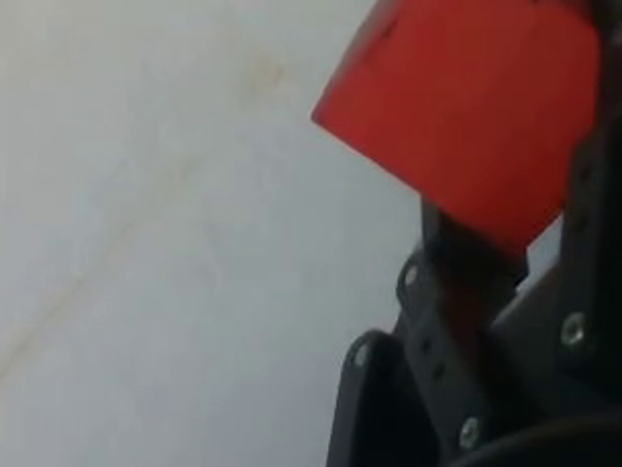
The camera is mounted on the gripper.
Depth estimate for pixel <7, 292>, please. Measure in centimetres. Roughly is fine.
about 46 cm

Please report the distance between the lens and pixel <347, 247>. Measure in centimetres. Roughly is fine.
about 41 cm

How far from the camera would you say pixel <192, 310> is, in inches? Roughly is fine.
about 17 in

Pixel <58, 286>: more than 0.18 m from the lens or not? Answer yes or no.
yes

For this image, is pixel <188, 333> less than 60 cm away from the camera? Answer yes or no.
yes

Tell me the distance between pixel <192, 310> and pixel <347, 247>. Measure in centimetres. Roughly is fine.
about 7 cm

